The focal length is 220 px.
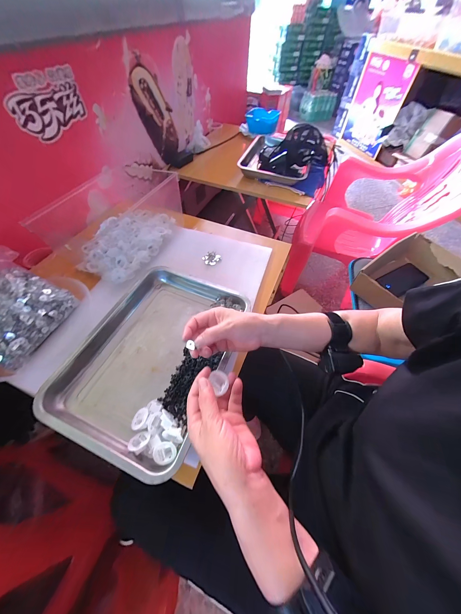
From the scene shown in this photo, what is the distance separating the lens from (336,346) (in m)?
0.38

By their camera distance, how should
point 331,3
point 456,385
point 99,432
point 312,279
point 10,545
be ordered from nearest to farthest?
1. point 456,385
2. point 99,432
3. point 10,545
4. point 312,279
5. point 331,3

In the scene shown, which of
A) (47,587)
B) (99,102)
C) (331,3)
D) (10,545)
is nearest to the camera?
(10,545)

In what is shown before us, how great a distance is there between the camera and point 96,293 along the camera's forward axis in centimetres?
51.9

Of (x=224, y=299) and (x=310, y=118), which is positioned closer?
(x=224, y=299)

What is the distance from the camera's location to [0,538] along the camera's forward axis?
39.4 cm

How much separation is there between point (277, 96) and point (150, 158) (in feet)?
3.19

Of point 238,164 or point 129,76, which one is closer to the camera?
point 129,76

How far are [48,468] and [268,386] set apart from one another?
71.5 centimetres

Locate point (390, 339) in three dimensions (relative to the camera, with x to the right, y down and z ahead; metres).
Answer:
(0.260, 0.053, 0.351)

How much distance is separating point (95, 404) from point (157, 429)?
0.422ft

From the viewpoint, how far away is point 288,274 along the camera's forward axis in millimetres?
1155

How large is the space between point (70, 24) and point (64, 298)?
74.6 centimetres

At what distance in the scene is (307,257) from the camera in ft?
3.48

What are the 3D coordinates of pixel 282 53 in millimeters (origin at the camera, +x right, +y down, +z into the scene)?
(416, -2047, 1743)

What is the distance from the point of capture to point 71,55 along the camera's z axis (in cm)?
49.1

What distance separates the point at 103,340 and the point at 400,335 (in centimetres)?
55.0

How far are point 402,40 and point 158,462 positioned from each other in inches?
116.38

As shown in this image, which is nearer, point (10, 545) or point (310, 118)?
point (10, 545)

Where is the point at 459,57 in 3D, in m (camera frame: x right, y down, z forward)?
(1.481, -1.619, 1.400)

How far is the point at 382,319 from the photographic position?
359 millimetres

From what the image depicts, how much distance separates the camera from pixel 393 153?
1.74 metres

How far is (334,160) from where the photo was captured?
1176 millimetres
